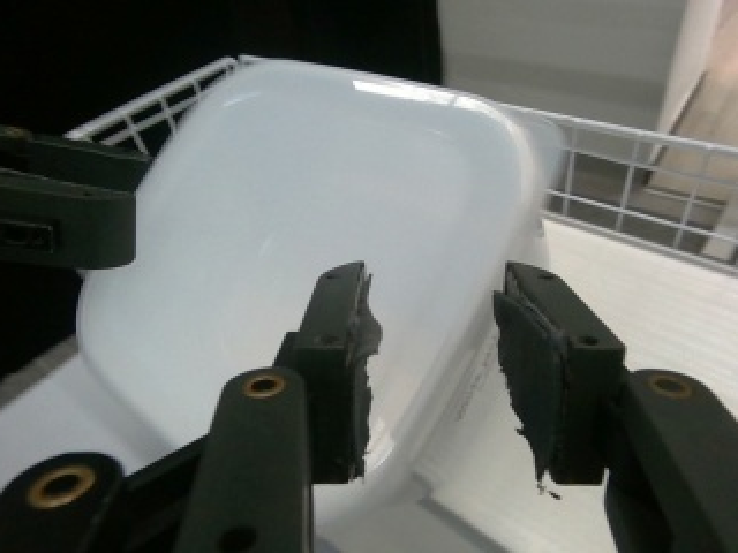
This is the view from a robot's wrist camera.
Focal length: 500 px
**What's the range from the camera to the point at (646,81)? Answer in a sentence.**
Along the camera's viewing axis, the point at (646,81) is 143.6 cm out.

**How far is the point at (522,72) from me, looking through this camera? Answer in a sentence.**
From where the picture was taken, the point at (522,72) is about 161.7 cm away.

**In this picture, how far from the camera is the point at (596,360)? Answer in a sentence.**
From the look of it, the point at (596,360) is 7.1 cm from the camera.

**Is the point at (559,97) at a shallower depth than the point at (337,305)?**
No.

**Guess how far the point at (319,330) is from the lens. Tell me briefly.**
The point at (319,330) is at a depth of 8.1 cm.

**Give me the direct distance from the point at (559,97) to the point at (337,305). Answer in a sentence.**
From the point at (559,97) to the point at (337,305) it is 174.7 cm.

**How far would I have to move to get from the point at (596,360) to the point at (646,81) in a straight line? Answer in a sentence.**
In the real scene, the point at (596,360) and the point at (646,81) are separated by 168.3 cm, point to point.

